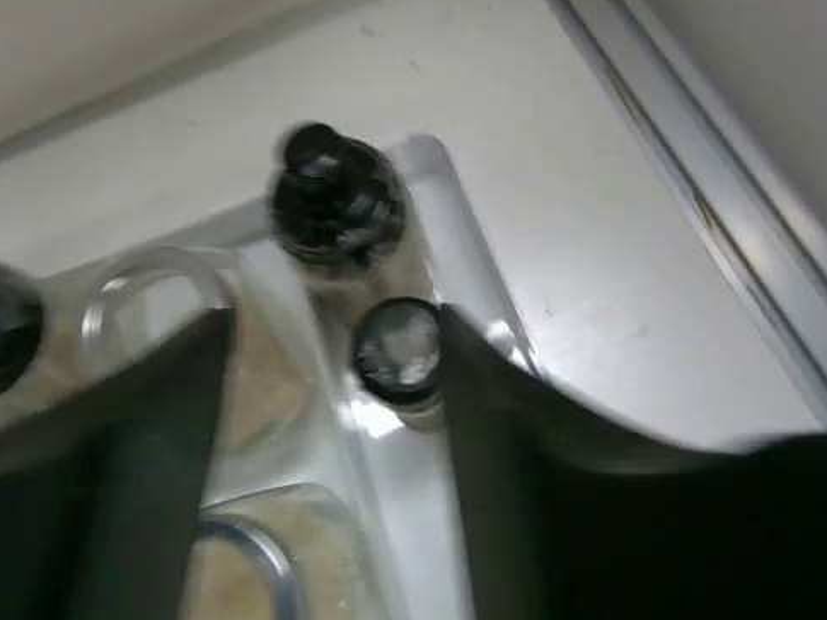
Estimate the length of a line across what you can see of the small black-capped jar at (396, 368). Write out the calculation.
Physical size: about 4.3 cm
Edges: (396, 298), (396, 414)
Size in the image = 414 - 298 = 116 px
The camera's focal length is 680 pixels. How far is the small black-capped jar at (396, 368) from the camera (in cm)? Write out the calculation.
Distance from the camera = focal length * physical size / size in the image = 680 * 4.3 / 116 = 25.2 cm
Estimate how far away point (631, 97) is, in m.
0.398
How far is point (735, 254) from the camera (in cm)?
35.2
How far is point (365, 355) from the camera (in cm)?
24.9
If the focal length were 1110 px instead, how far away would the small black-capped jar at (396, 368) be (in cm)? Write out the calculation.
Distance from the camera = focal length * physical size / size in the image = 1110 * 4.3 / 116 = 41.1 cm
